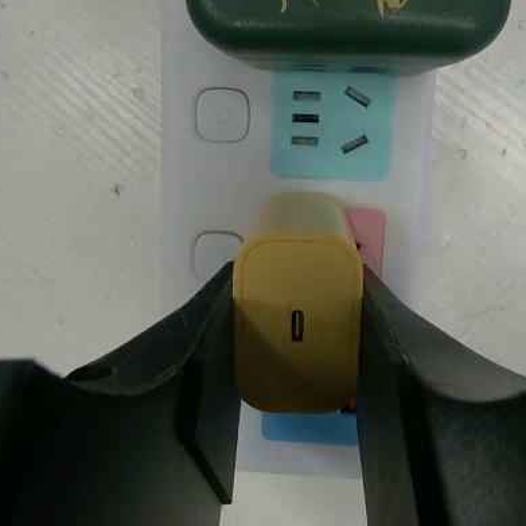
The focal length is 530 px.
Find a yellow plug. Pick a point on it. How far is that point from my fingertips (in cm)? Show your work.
Where the fingertips would meet: at (297, 275), depth ≈ 14.9 cm
Yellow plug: at (299, 269), depth ≈ 11.4 cm
Ahead = object depth − fingertip depth = 11.4 − 14.9 = -3.5 cm
Right of the fingertips ≈ 0.1 cm
Down from the fingertips ≈ -0.5 cm
Total distance = √(ahead² + right² + down²) = √((-3.5)² + 0.1² + (-0.5)²) = 3.5 cm
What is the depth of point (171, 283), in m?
0.189
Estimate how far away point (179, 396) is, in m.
0.073
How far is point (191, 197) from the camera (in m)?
0.182
